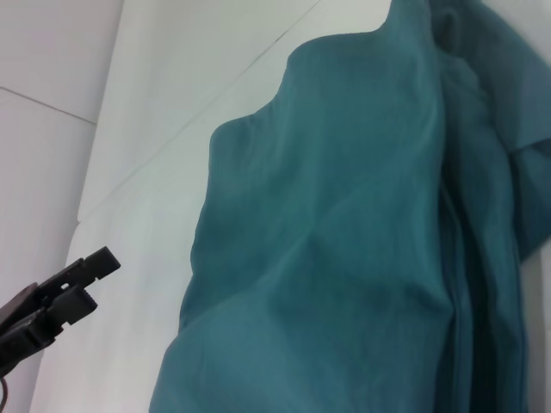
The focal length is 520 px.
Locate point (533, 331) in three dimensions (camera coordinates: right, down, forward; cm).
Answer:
(10.3, 5.0, 21.4)

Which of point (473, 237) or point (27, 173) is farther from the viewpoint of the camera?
point (27, 173)

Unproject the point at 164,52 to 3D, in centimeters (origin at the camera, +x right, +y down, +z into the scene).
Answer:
(-16.7, -22.7, 75.8)

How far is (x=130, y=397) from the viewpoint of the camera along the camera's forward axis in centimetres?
50.2

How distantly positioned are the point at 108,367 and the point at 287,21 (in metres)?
0.404

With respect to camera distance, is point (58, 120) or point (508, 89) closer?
point (508, 89)

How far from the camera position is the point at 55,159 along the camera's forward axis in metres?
0.957

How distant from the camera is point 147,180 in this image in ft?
2.152

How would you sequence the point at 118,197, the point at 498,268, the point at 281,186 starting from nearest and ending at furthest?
the point at 498,268 → the point at 281,186 → the point at 118,197

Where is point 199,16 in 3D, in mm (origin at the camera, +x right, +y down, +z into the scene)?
(-104, -246, 672)

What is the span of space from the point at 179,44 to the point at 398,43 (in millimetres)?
481

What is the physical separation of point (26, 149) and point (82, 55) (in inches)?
9.04

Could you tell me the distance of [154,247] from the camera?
0.569m

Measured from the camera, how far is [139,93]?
806 millimetres

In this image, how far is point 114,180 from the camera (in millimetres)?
780

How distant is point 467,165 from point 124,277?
0.477m

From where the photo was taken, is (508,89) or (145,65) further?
(145,65)

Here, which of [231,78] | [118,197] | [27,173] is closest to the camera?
[231,78]

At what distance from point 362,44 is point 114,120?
0.672 metres

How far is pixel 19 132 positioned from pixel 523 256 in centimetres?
91.4

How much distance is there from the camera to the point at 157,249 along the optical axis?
559 millimetres

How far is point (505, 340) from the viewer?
0.211 meters

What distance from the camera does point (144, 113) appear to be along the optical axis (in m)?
0.757
